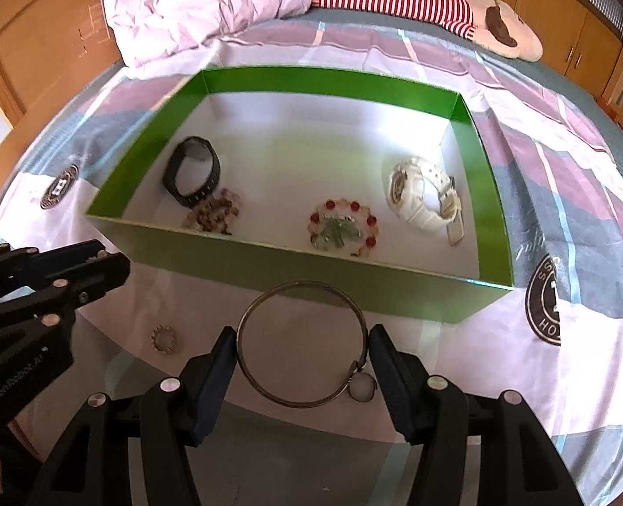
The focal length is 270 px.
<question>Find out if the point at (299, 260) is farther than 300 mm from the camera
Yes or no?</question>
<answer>no</answer>
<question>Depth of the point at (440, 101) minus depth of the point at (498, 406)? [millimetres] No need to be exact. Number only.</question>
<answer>160</answer>
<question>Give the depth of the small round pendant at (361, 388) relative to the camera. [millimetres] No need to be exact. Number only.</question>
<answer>160</answer>
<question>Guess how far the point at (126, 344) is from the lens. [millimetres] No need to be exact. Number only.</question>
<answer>170</answer>
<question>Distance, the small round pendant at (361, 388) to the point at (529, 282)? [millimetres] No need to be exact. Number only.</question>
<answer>176</answer>
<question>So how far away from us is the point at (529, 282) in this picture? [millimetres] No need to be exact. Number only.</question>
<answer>185</answer>
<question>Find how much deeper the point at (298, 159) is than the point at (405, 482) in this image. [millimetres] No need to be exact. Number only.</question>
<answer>129</answer>
